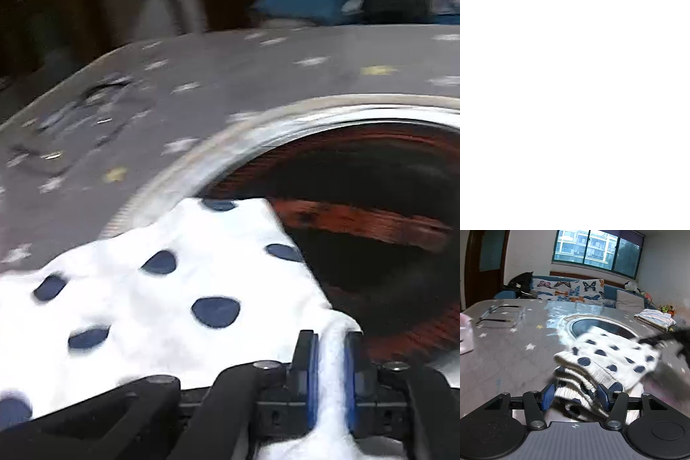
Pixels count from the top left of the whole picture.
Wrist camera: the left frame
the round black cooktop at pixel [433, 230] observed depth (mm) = 248
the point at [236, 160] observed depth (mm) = 366
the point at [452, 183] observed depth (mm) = 273
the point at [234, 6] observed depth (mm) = 2803
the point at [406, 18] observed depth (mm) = 1390
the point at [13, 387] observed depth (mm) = 150
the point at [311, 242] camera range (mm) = 271
